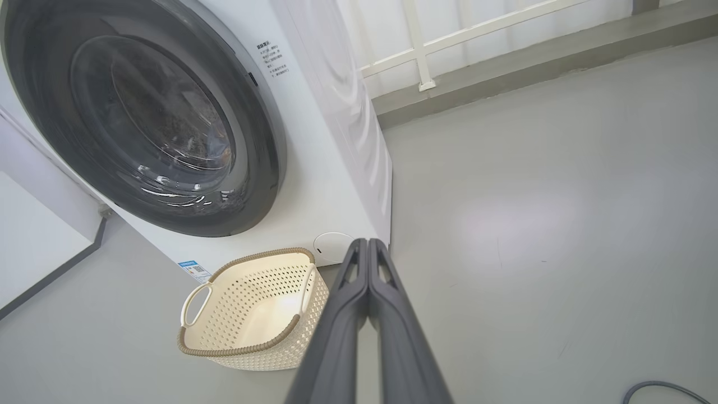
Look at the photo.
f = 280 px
The spot at pixel [79, 278] appears at a camera distance of 127 cm.
The spot at pixel [100, 83] appears at a camera distance of 48 cm.
The spot at pixel [319, 150] appears at a camera distance of 48 cm.
